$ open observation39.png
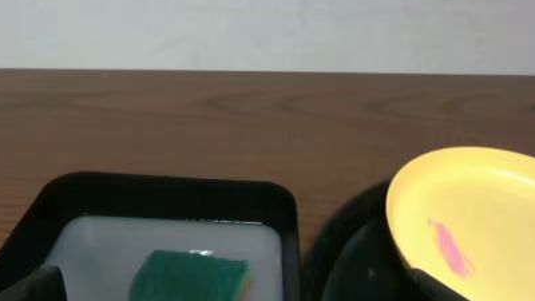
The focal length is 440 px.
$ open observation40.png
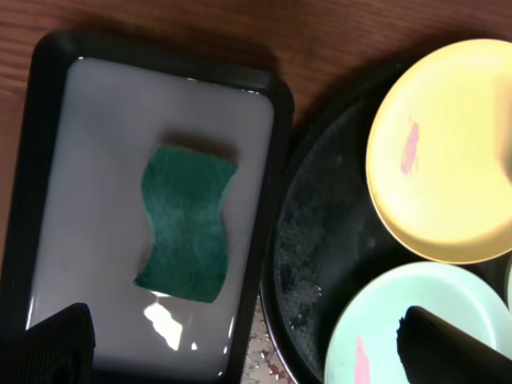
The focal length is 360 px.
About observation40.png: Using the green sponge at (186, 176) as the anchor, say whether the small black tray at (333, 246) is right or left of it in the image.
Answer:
Right.
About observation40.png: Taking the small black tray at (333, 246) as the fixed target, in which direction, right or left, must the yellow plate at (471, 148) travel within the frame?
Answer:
Left.
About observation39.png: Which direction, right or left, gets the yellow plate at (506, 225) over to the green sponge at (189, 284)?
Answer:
Left.
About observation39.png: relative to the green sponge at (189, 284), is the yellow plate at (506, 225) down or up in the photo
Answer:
Up.
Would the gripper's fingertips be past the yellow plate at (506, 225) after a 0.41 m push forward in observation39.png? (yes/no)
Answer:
Yes.
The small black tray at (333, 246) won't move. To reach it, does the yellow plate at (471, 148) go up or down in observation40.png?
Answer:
Down.
